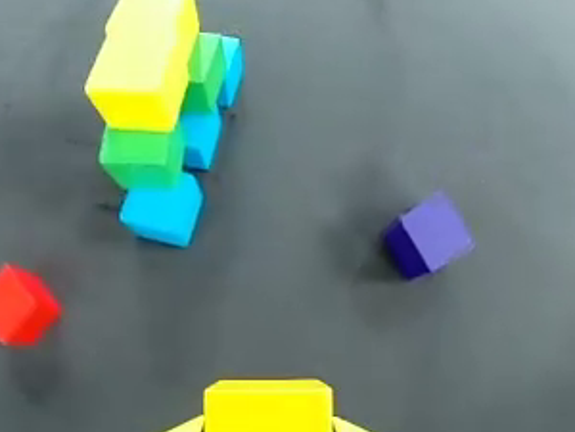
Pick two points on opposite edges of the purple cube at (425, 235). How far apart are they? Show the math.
Real size ≈ 3.2 cm
Endpoints: (410, 209), (443, 266)
Size in the image = √((443 - 410)² + (266 - 209)²) = 66 px
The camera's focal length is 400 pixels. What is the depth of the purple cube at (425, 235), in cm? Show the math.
Depth = focal length · real size / size in the image = 400 · 3.2 / 66 = 19.4 cm
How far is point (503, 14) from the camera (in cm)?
24.8
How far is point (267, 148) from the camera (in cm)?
22.2
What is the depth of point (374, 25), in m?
0.24
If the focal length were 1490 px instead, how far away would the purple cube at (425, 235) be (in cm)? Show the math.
Depth = focal length · real size / size in the image = 1490 · 3.2 / 66 = 72.2 cm
